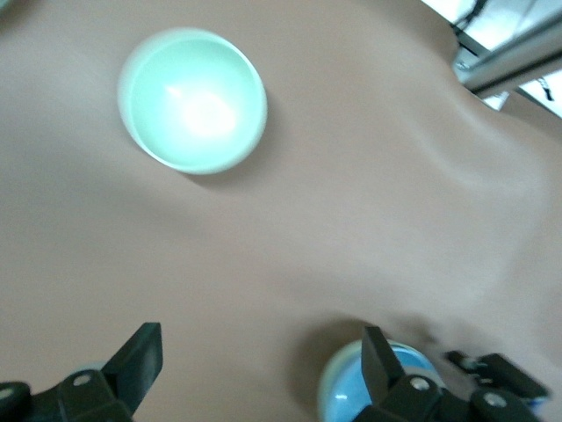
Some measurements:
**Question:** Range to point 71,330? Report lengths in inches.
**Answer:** Close to 14.9 in.

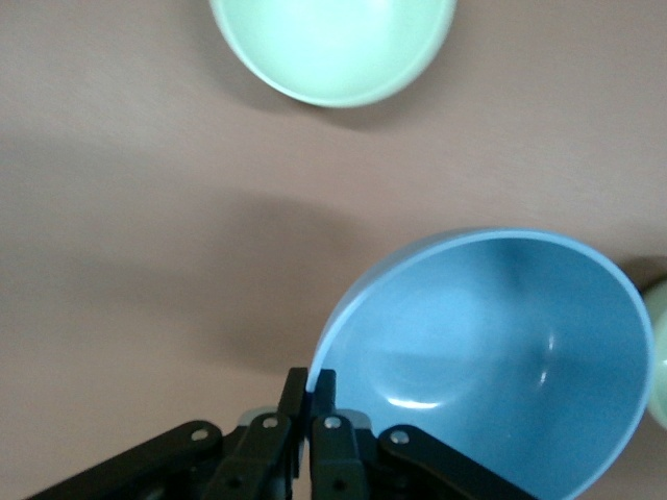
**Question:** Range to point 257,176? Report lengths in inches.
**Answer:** Close to 11.4 in.

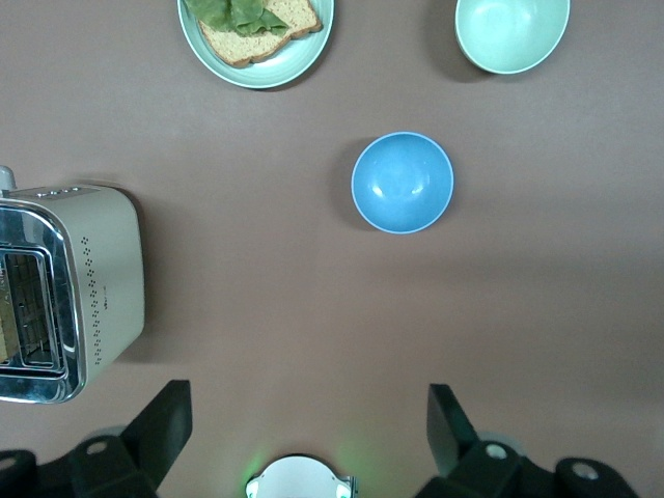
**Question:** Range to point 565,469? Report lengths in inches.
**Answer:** Close to 3.8 in.

